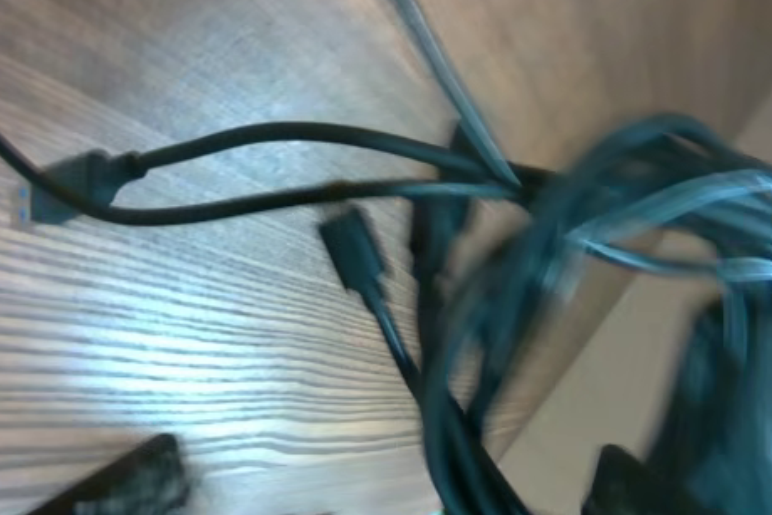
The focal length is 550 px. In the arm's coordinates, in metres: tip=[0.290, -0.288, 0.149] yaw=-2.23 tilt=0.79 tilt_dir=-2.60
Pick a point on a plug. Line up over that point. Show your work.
Plug: pixel (89, 173)
Spot straight below the gripper: (69, 144)
Offset right in the image: about 0.003 m
Offset up in the image: about -0.013 m
Image right, in the arm's axes = (cos(yaw), sin(yaw)) = (cos(-2.23), sin(-2.23)) = (-0.612, -0.790)
Image up, in the arm's axes = (-sin(yaw), cos(yaw)) = (0.790, -0.612)
Move = offset right * image right + offset up * image up = 0.003 * (-0.612, -0.790) + (-0.013) * (0.790, -0.612) = (-0.012, 0.006) m
Target = tip + move = (0.290, -0.288) + (-0.012, 0.006) = (0.278, -0.282) m
Distance to move = sqrt((-0.012)^2 + 0.006^2) = 0.013 m
Lined up before the move (within 0.02 m)? 0.013 < 0.02, so yes
